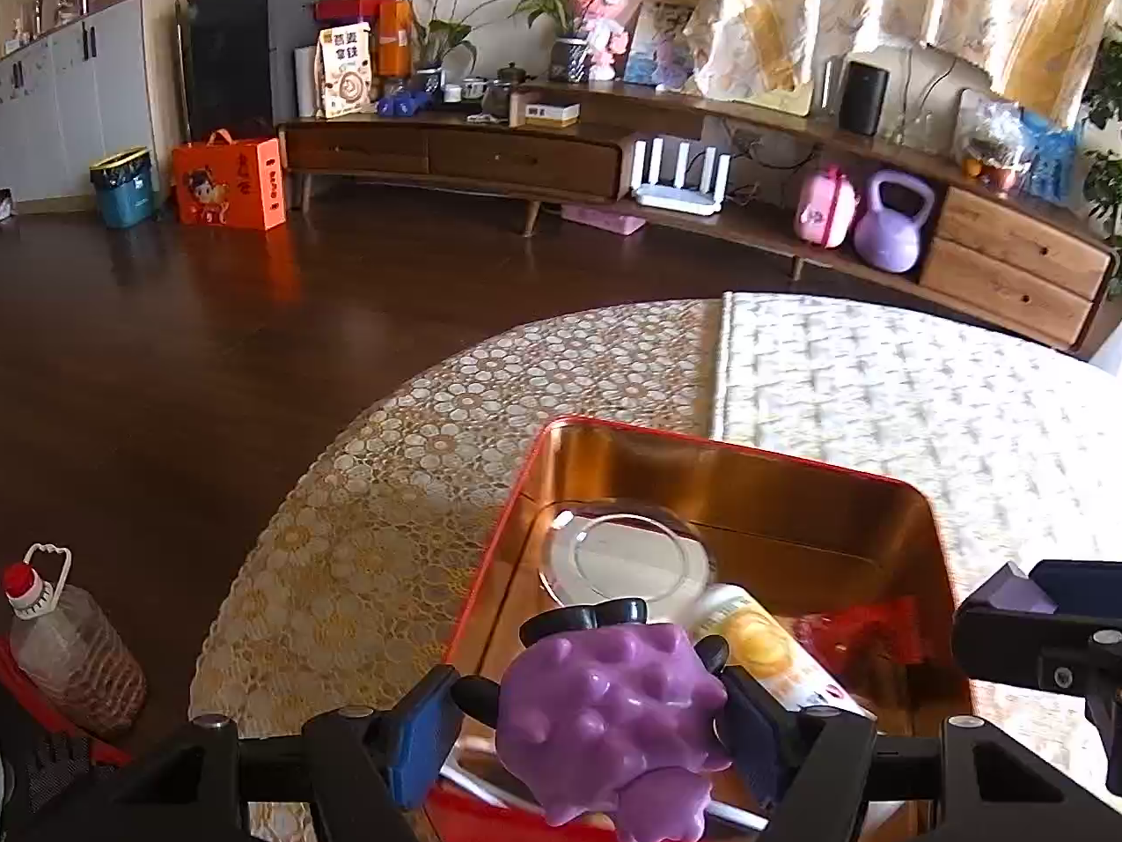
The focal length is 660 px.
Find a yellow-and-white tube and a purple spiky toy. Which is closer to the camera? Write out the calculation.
Yellow-and-white tube: pixel (764, 648), depth ~ 22.2 cm
Purple spiky toy: pixel (614, 719), depth ~ 12.6 cm
Compare the depths: 12.6 < 22.2
Closer: purple spiky toy
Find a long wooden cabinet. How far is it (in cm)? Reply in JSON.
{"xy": [525, 160], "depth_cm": 162.6}
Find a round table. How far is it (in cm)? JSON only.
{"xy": [385, 498], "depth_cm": 34.1}
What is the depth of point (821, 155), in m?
1.558
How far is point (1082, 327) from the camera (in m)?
1.356
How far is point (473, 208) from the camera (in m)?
1.981
